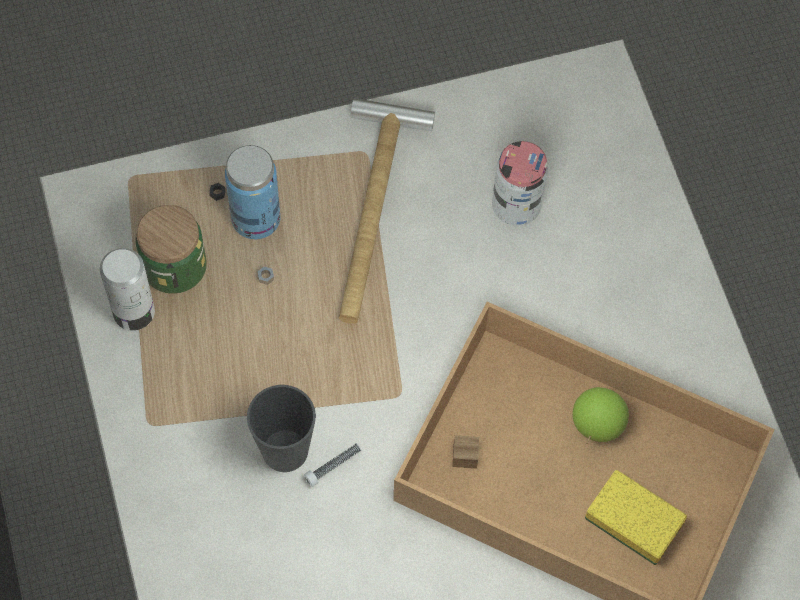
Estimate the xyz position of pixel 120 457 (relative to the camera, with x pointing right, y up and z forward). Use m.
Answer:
(-0.342, -0.193, 2.201)

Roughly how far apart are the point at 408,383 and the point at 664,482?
339 millimetres

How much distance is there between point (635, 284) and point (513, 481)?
316 mm

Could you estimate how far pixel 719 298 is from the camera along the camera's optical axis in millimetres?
2308

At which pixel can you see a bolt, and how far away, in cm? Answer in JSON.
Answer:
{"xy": [331, 465], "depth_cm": 218.8}

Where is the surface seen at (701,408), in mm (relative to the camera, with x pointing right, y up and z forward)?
(366, -132, 2182)

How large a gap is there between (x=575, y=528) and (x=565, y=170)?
1.632ft

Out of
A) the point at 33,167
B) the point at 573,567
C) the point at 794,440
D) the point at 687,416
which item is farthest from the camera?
the point at 33,167

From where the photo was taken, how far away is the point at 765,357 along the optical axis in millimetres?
3287

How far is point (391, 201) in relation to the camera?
92.94 inches

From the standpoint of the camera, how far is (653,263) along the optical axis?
2328 mm

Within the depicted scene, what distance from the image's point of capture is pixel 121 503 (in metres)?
2.176

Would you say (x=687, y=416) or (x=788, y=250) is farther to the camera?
(x=788, y=250)

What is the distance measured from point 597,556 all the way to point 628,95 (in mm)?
654

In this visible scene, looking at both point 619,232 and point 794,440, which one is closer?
point 619,232

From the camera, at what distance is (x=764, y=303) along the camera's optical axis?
10.939 feet

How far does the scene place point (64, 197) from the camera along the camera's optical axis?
2.355m

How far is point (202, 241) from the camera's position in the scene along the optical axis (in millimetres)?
2251
